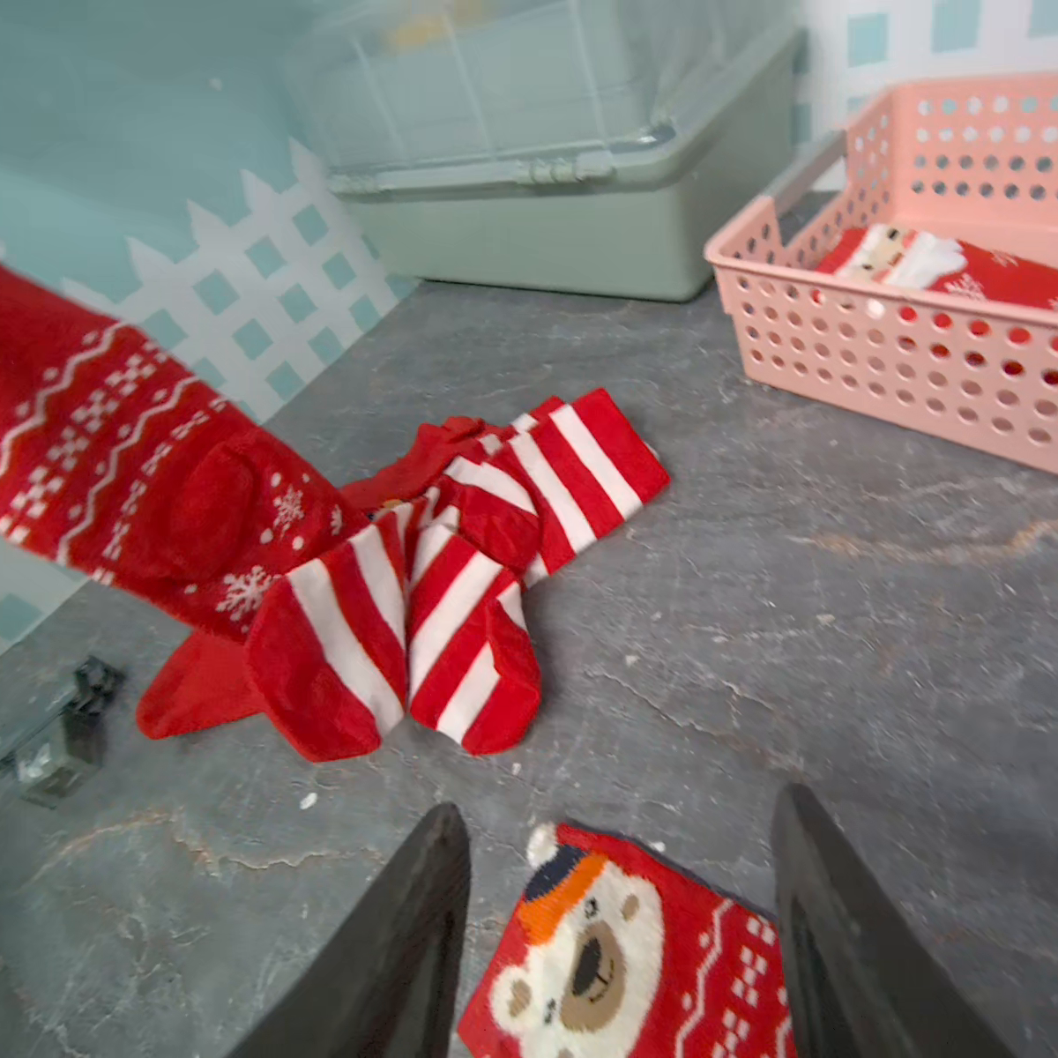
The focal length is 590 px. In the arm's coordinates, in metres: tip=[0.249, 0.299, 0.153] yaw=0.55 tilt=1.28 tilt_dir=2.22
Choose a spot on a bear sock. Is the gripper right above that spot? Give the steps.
Bear sock: pixel (629, 951)
Going straight down, the gripper lands at: (739, 1008)
Offset right in the image ≈ -0.034 m
Offset up in the image ≈ 0.015 m
Image right, in the arm's axes = (cos(yaw), sin(yaw)) = (cos(0.55), sin(0.55)) = (0.853, 0.523)
Image up, in the arm's axes = (-sin(yaw), cos(yaw)) = (-0.523, 0.853)
Move = offset right × image right + offset up × image up = -0.034 × (0.853, 0.523) + 0.015 × (-0.523, 0.853) = (-0.037, -0.005) m
Goal = tip + move = (0.249, 0.299) + (-0.037, -0.005) = (0.212, 0.294) m
Distance to move = √((-0.037)² + (-0.005)²) = 0.037 m
Lined up (within 0.02 m)? 0.037 ≥ 0.02, so no
